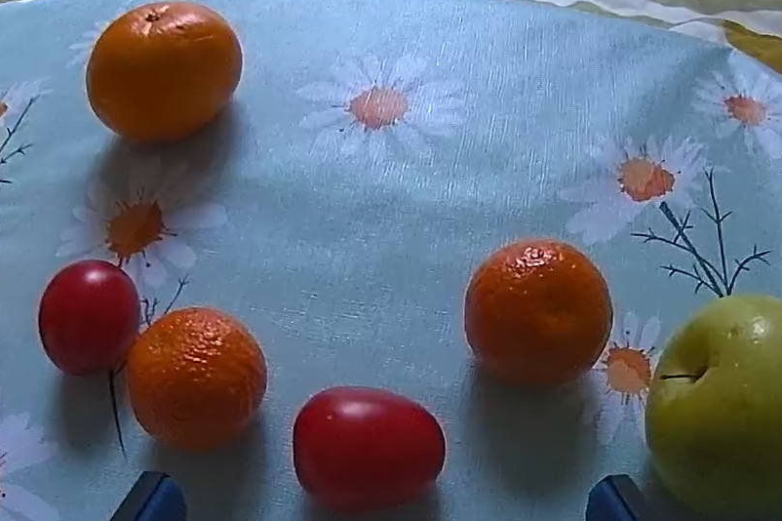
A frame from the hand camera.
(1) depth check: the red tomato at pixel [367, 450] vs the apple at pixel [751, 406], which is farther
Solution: The red tomato, I'd say.
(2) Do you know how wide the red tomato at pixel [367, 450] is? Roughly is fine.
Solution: I'd put it at 3 cm.
